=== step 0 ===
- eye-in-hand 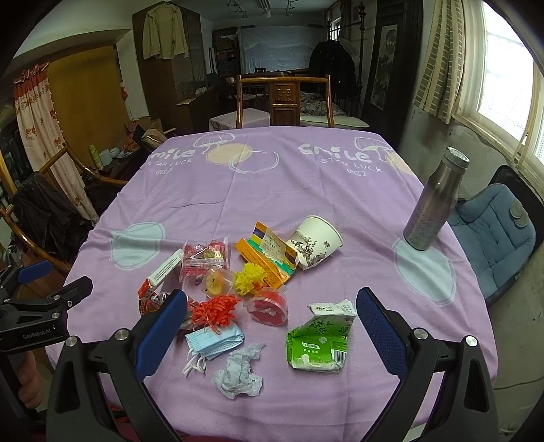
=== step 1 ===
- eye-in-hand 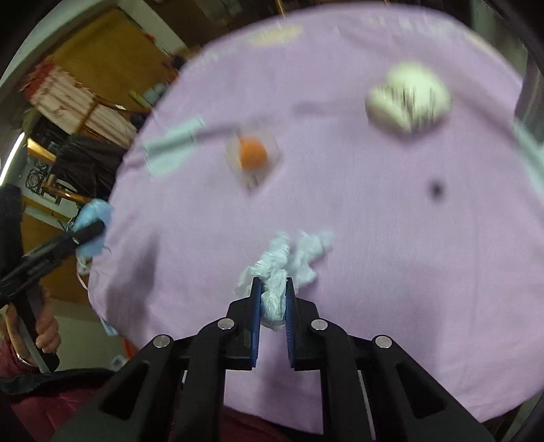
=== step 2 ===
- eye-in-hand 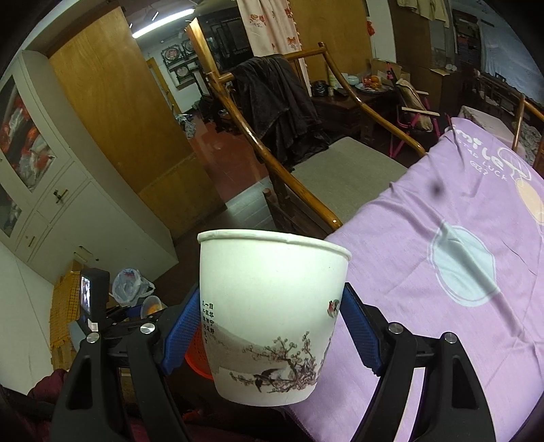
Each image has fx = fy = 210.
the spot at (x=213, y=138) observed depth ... 2.930m.
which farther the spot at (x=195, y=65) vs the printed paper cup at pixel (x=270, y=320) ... The spot at (x=195, y=65).
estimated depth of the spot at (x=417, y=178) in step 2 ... 0.347m.
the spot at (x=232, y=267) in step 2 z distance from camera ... 0.087m.
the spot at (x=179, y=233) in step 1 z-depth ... 0.235m.
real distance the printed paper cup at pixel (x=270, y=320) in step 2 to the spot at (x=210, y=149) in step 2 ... 3.013m.
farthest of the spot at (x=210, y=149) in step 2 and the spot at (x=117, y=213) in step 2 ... The spot at (x=210, y=149) in step 2.
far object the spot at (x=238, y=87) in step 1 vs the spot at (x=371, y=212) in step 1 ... The spot at (x=238, y=87) in step 1.
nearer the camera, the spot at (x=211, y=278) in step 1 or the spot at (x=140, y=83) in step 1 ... The spot at (x=211, y=278) in step 1.
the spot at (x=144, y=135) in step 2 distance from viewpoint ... 1.079m.
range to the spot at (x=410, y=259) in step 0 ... 0.325m.
